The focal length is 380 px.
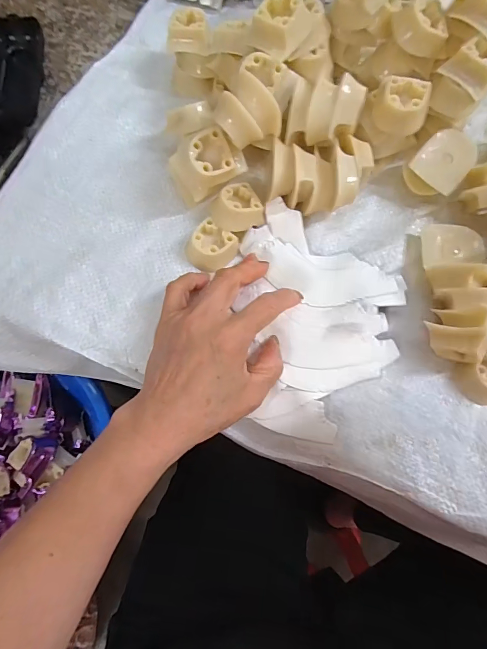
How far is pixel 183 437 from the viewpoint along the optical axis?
232mm

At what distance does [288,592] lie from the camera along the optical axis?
367mm

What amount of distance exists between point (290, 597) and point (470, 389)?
262mm

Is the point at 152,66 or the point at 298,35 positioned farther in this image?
the point at 152,66

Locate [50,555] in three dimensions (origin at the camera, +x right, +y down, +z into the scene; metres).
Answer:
(-0.106, 0.127, 0.209)

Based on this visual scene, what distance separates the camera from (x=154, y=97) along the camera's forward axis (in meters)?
0.347

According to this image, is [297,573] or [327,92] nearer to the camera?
[327,92]

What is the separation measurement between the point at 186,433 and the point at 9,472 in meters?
0.234

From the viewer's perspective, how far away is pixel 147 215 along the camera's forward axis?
318 millimetres

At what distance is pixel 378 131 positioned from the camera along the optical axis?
295 millimetres

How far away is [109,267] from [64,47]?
24.5 cm

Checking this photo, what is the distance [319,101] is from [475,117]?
0.608ft

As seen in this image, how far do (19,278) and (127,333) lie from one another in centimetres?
9.7

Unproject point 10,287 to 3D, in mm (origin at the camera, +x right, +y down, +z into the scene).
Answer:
(-180, -29, 293)

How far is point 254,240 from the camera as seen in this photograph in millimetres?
300

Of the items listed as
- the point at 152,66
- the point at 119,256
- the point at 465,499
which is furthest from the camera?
the point at 152,66

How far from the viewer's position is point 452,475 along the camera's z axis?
264mm

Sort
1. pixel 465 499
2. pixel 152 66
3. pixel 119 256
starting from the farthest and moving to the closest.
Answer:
pixel 152 66
pixel 119 256
pixel 465 499

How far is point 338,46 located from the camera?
0.320 metres

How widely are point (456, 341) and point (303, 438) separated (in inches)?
4.91

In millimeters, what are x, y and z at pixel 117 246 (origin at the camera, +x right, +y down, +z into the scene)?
(-103, -63, 309)

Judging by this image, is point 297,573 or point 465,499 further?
point 297,573

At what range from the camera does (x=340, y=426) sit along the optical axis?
27.2 centimetres
